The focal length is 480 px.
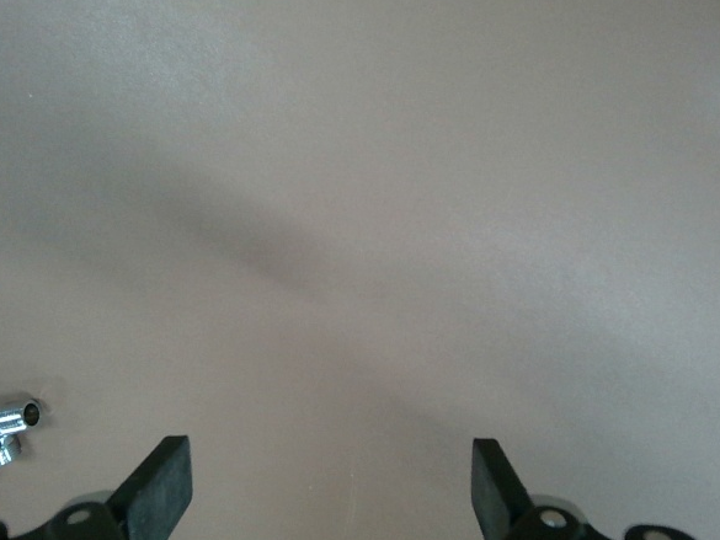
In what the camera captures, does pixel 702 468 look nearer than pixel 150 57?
No

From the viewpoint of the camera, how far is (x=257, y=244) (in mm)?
290

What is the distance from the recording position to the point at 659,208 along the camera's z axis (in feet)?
0.948

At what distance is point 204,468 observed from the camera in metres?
0.317

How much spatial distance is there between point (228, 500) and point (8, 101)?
0.922 feet

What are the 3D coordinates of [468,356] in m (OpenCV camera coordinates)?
(0.069, 0.056, 0.305)

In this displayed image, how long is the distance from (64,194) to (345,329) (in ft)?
0.610

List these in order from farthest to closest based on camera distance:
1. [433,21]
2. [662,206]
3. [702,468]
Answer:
[702,468] → [662,206] → [433,21]

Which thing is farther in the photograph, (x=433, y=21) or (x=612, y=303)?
(x=612, y=303)

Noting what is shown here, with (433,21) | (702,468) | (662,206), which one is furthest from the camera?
(702,468)

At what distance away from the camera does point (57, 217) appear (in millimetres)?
285

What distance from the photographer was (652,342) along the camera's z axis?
1.000 ft

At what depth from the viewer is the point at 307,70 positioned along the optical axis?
272 mm

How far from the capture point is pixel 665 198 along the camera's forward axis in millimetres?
288

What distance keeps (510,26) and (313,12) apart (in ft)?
0.361

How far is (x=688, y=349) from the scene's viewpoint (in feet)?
1.005

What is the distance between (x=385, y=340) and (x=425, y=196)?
0.093m

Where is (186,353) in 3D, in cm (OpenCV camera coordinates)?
(-11.1, 5.3, 30.2)

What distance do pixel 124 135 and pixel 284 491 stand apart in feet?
0.815

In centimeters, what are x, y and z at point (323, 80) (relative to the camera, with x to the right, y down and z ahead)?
(-2.1, -10.7, 27.3)

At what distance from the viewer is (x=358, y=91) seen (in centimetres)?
27.4

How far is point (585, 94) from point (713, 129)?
8.1 centimetres

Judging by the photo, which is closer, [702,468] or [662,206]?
[662,206]
